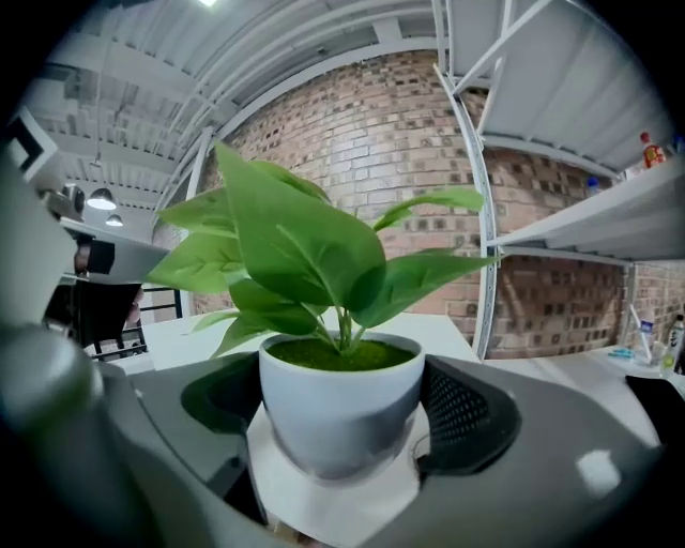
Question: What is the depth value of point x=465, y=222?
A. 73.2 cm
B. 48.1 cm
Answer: B.

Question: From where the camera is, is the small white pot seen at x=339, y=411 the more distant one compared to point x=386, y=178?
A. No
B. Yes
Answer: A.

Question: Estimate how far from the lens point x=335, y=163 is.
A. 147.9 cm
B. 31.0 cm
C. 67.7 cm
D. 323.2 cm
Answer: C.

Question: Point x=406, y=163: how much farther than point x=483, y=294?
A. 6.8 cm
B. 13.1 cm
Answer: B.

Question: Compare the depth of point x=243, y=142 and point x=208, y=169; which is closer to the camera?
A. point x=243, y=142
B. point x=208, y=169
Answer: A.

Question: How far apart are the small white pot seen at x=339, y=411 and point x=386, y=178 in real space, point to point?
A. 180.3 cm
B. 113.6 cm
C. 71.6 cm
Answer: C.

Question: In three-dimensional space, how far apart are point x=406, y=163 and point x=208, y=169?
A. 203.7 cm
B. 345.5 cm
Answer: A.

